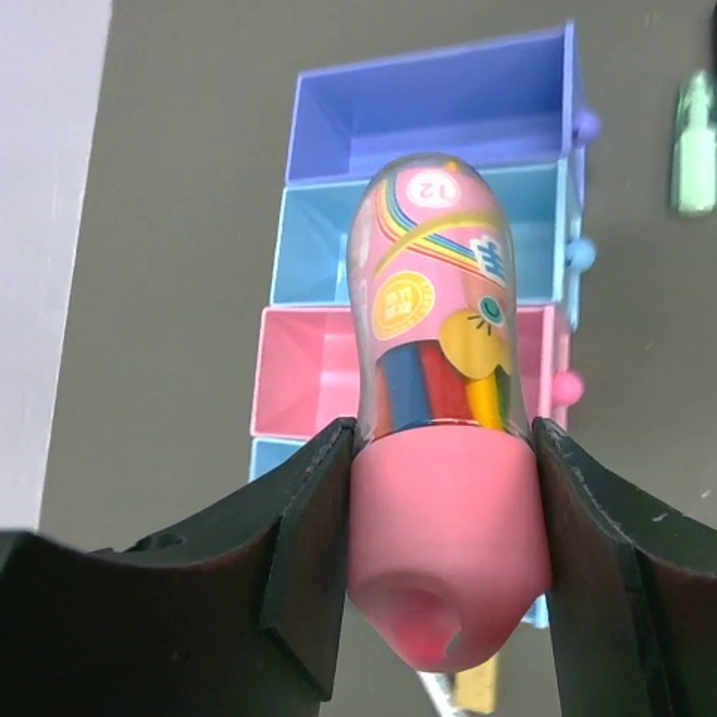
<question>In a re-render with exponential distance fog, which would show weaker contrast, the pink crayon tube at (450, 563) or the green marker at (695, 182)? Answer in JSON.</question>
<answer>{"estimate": "the green marker"}</answer>
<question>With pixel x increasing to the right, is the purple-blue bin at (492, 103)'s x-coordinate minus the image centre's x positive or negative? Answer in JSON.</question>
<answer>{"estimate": "positive"}</answer>
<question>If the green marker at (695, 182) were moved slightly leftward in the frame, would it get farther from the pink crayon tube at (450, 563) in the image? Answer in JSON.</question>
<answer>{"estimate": "no"}</answer>
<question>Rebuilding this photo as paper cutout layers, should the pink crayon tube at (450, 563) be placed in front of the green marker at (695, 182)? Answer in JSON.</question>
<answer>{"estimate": "yes"}</answer>
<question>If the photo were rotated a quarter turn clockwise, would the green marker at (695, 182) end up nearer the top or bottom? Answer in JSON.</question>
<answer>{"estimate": "bottom"}</answer>
